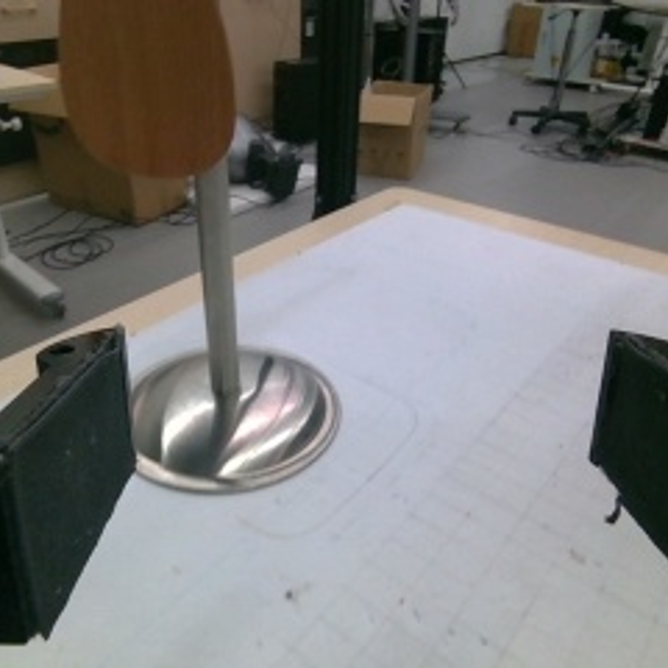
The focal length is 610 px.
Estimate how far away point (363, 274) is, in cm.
57.7
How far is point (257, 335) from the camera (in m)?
0.481
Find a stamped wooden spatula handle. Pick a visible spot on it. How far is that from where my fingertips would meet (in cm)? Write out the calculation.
Where the fingertips would meet: pixel (355, 373), depth ≈ 11.4 cm
Stamped wooden spatula handle: pixel (140, 48), depth ≈ 22.5 cm
Forward = object depth - fingertip depth = 22.5 - 11.4 = 11.1 cm
Right of the fingertips ≈ -7.1 cm
Down from the fingertips ≈ -11.4 cm
Straight-line distance = √(forward² + right² + down²) = √(11.1² + (-7.1)² + (-11.4)²) = 17.4 cm
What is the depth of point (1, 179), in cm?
252.2
